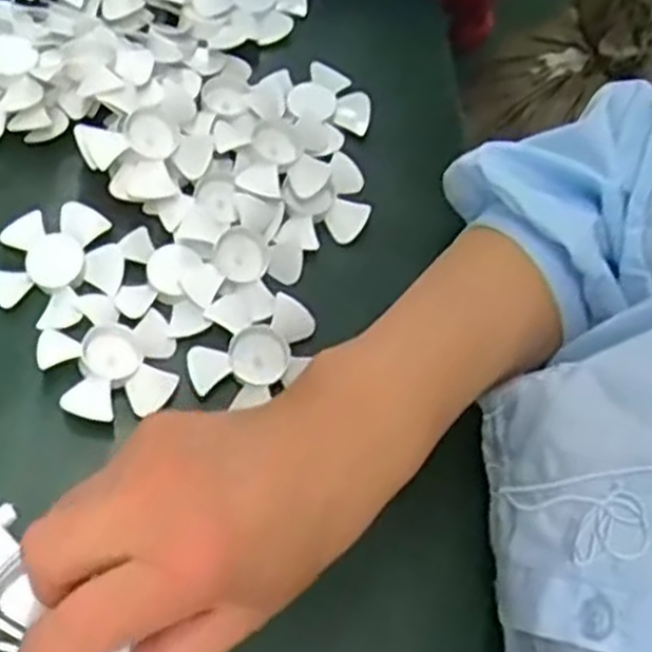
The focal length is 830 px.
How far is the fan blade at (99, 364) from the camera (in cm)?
43.0
